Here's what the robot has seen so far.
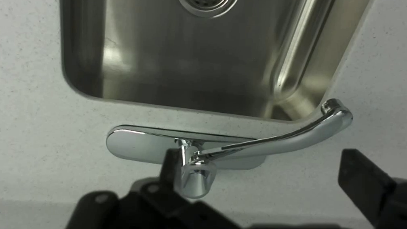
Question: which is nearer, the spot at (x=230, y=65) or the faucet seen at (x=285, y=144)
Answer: The faucet seen at (x=285, y=144)

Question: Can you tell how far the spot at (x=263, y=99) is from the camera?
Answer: About 59.4 cm

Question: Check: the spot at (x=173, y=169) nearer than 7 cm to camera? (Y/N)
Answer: N

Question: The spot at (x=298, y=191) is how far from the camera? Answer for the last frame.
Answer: About 56.2 cm

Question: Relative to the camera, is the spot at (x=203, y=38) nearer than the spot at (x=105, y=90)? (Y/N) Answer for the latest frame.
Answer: N

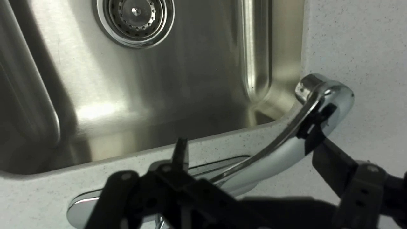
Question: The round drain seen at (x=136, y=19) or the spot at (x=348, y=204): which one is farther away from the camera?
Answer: The round drain seen at (x=136, y=19)

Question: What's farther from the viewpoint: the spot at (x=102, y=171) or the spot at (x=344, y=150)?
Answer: The spot at (x=344, y=150)

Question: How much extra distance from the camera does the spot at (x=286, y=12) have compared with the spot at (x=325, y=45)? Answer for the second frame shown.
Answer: About 4.4 cm

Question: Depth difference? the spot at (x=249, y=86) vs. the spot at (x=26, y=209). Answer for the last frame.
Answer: About 15.8 cm

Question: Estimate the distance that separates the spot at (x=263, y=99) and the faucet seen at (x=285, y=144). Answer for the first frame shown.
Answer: About 27.2 cm

